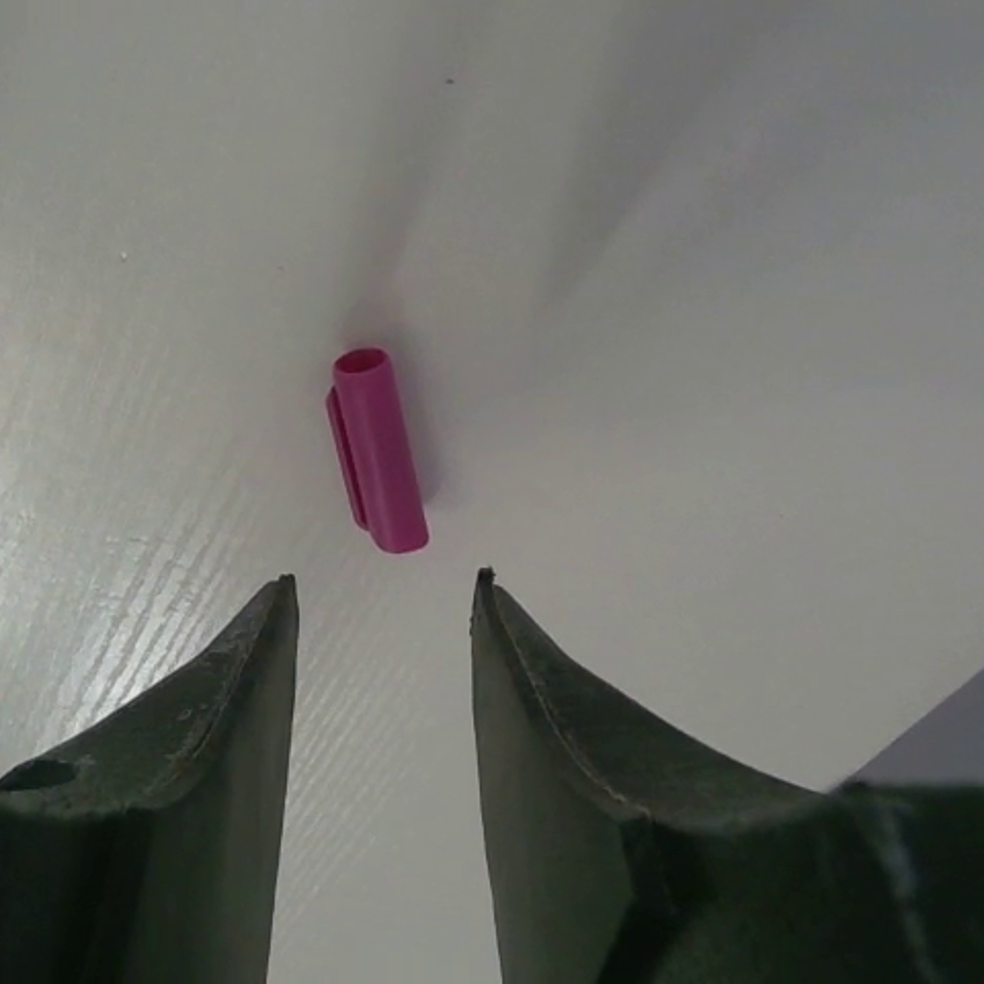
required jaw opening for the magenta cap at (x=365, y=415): 0.6 inches
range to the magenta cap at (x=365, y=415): 6.4 inches
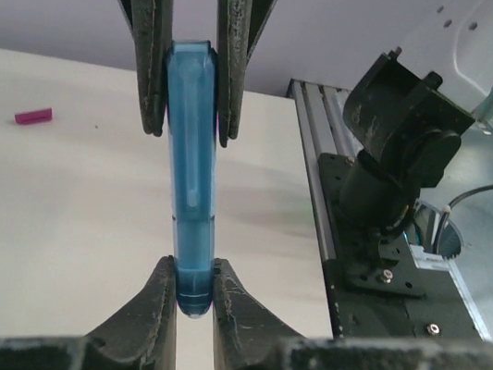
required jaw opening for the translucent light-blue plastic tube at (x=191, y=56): 0.4 inches
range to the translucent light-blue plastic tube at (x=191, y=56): 3.8 inches
